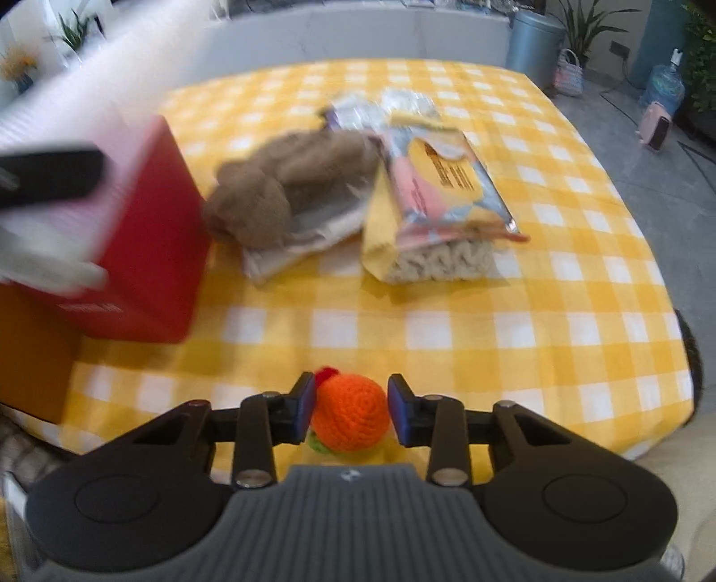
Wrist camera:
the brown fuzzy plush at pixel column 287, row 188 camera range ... 22 cm.
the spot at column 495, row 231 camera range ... 20 cm.
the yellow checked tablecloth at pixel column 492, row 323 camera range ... 22 cm.
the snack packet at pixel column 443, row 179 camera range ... 20 cm.
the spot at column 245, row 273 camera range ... 25 cm.
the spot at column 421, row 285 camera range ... 24 cm.
